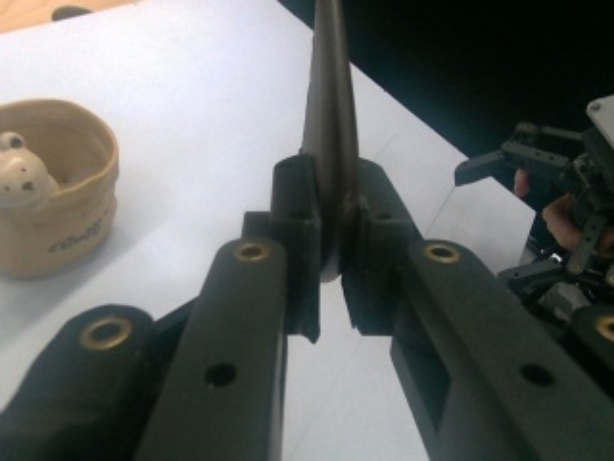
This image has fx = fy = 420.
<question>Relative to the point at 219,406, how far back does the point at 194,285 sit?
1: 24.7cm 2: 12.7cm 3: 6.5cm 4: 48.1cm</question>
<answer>1</answer>
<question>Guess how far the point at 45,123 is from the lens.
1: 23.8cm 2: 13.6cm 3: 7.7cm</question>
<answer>1</answer>
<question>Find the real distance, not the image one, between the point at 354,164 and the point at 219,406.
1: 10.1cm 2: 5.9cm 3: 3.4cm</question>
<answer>2</answer>
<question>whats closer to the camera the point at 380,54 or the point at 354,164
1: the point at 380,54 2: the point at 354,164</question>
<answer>2</answer>
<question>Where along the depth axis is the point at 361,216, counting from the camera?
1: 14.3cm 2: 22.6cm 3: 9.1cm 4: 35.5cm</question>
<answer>3</answer>
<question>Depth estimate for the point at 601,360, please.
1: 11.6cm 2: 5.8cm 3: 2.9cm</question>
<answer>2</answer>
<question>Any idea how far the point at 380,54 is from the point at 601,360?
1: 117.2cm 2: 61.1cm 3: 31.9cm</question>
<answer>2</answer>
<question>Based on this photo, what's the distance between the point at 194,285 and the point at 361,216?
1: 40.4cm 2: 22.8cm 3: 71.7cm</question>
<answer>2</answer>
